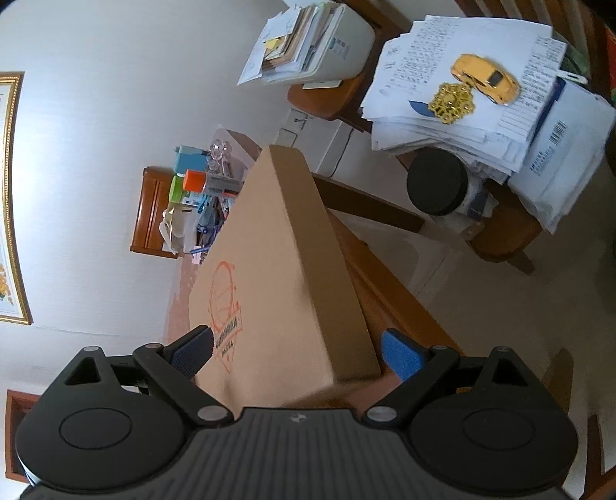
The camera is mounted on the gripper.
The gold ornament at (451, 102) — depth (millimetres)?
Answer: The distance from the camera to the gold ornament at (451, 102) is 316 mm.
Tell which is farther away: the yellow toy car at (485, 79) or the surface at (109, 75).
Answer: Between the yellow toy car at (485, 79) and the surface at (109, 75), the greater distance from the camera belongs to the surface at (109, 75).
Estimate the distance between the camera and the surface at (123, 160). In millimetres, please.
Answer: Measured from the camera, the surface at (123, 160) is 970 mm away.
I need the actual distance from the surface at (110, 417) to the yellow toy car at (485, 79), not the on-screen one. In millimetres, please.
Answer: Between the surface at (110, 417) and the yellow toy car at (485, 79), the distance is 437 mm.
